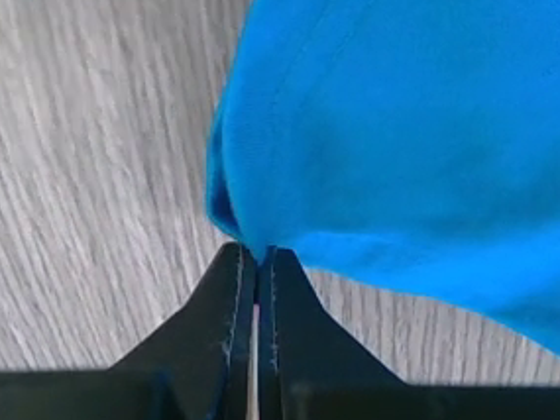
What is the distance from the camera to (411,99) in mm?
139

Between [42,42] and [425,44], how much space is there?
6.7cm

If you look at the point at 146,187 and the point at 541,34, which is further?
the point at 146,187

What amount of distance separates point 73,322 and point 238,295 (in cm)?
8.5

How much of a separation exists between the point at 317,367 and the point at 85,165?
0.08 metres

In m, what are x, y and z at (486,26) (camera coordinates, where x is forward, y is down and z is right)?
(0.130, -0.031, 0.035)

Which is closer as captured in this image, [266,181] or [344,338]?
[344,338]

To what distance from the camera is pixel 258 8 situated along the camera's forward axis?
0.424ft

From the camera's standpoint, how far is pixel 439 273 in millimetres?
163

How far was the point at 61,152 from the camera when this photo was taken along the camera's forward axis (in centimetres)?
15.1

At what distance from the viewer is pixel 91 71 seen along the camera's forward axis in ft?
0.45

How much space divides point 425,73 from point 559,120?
0.089 feet

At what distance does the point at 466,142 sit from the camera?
14.4 centimetres

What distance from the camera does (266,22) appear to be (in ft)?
0.43

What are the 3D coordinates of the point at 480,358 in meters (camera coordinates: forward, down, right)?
(0.191, 0.036, 0.049)

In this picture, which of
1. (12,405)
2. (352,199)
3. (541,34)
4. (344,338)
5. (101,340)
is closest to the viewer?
(12,405)

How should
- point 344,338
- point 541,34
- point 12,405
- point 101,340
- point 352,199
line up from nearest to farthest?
point 12,405 → point 344,338 → point 541,34 → point 352,199 → point 101,340

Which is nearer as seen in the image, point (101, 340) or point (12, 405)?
point (12, 405)

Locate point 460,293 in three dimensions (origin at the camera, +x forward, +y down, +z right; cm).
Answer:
(16.8, 1.8, 3.9)

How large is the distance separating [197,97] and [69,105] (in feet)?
0.08

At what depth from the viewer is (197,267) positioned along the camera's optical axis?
17.2 centimetres

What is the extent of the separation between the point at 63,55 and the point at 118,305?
6.7 cm

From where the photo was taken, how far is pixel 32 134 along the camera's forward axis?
5.83 inches
